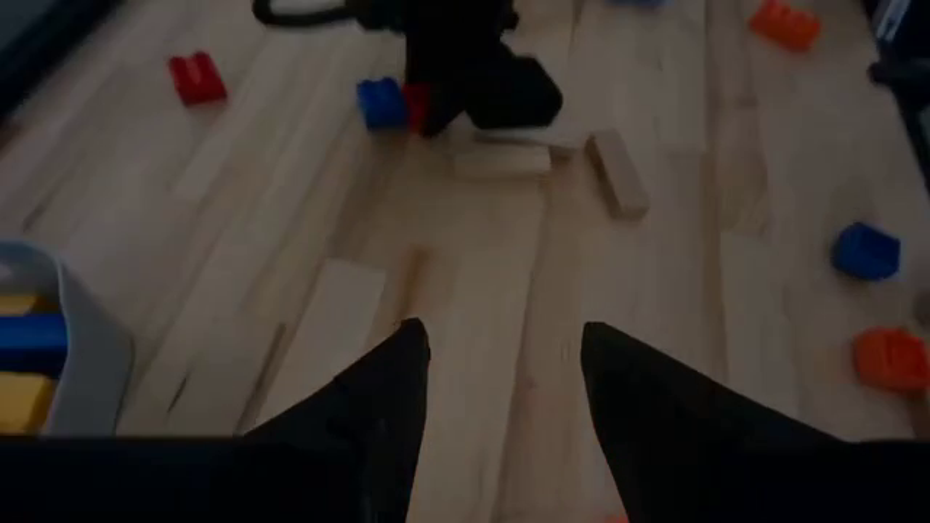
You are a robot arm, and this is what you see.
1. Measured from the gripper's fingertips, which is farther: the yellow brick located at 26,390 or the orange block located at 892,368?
The orange block.
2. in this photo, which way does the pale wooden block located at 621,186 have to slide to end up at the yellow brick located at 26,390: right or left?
Left.
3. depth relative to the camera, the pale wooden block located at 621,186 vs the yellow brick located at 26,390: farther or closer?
Farther.
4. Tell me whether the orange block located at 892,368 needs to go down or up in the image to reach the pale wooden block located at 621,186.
Up.
